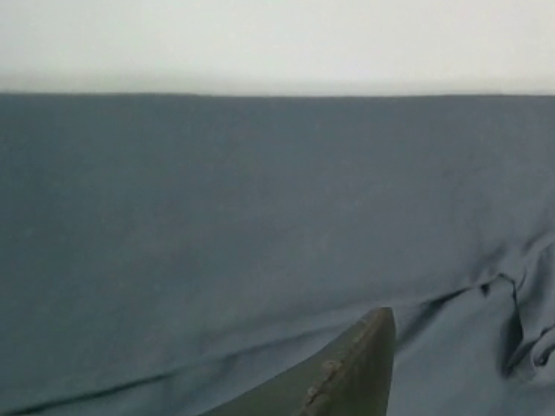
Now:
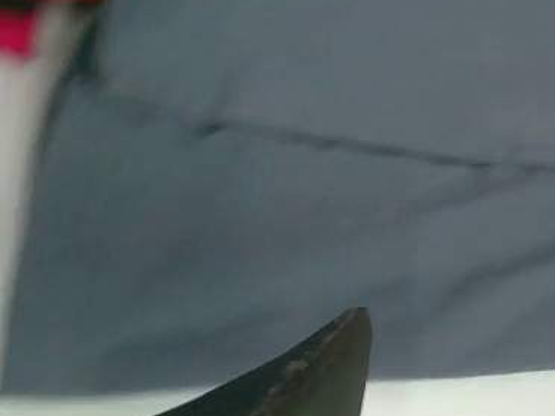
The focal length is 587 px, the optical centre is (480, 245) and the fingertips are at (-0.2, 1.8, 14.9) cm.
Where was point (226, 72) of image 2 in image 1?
out of view
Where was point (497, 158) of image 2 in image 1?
[180, 365]
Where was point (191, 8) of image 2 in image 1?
out of view
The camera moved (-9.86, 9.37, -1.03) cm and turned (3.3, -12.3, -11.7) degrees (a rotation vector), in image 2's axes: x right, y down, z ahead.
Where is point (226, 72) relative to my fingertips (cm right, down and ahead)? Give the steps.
Match in image 1: out of view, so can't triangulate
Depth by eye: about 25.3 cm
Right of the camera: about -11.1 cm
Down from the camera: about -7.5 cm
From the fingertips = (right, down, depth) - fingertips = (-11.1, -7.5, 25.3) - (-0.2, 1.8, 14.9) = (-10.9, -9.3, 10.4) cm
Between the fingers? no
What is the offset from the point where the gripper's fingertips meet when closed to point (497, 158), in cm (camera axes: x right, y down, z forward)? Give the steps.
Match in image 1: (180, 365)
Lens distortion: small
Corrected for the turn = (180, 365) rotated by (-3.3, 12.3, 11.7) degrees = (303, 342)
Shift in x = 303 - 497 = -194 px
Pixels from centre = 303 - 480 = -177 px
Depth = (focal length * move right - pixels from centre * move ahead) / shift = (587 * (-9.86) - (-177) * (-1.03)) / (-194) = (-5787.82 - 182.31) / (-194) = -5970.13 / (-194) = 30.8 cm
Right of the camera = (x - centre x) * depth / focal length = (497 - 480) * 30.8 / 587 = 0.9 cm
Down from the camera = (y - centre y) * depth / focal length = (158 - 245) * 30.8 / 587 = -4.6 cm
From the fingertips = (right, down, depth) - fingertips = (0.9, -4.6, 30.8) - (-0.2, 1.8, 14.9) = (1.1, -6.4, 15.9) cm
Between the fingers? no
